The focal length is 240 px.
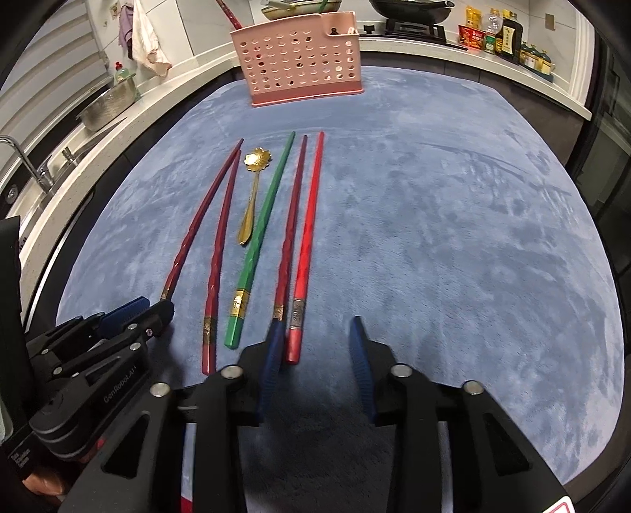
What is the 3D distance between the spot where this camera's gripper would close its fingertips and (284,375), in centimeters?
3.4

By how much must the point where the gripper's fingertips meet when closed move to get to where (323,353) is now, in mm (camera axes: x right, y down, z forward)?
(3, 14, 6)

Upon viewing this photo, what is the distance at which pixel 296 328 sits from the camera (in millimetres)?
141

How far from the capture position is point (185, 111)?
469mm

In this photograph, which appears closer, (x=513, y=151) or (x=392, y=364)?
(x=392, y=364)

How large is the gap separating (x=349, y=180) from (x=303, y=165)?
51mm

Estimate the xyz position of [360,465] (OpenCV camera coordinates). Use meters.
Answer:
(0.023, 0.107, 0.098)

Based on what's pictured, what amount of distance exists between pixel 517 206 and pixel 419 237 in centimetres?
11.8

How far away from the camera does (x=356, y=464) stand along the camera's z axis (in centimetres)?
9.8

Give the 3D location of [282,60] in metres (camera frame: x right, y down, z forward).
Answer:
(-0.051, -0.302, 0.264)

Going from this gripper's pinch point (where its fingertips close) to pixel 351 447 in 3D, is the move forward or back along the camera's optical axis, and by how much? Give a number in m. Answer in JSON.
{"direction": "back", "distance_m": 0.025}

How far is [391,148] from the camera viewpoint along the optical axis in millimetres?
223

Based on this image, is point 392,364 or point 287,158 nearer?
point 392,364

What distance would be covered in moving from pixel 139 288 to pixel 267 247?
0.130 metres

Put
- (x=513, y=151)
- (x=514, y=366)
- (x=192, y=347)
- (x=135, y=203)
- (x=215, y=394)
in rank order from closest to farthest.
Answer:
(x=215, y=394), (x=514, y=366), (x=192, y=347), (x=513, y=151), (x=135, y=203)

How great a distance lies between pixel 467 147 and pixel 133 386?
349 millimetres

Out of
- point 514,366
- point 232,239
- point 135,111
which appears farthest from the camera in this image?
point 135,111

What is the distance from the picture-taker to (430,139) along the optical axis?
22.7cm

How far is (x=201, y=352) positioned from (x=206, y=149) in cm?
26.6

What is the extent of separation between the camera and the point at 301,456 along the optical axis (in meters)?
0.104

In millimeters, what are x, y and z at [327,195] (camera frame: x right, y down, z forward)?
(8, -58, 198)

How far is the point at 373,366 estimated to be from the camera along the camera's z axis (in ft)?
0.268

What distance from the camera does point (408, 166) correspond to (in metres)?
0.206

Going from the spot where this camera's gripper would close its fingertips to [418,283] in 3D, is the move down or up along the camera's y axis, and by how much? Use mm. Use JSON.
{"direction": "up", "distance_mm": 25}

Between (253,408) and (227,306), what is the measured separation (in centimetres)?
10.5

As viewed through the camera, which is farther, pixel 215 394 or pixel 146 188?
pixel 146 188

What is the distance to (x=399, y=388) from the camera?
70 mm
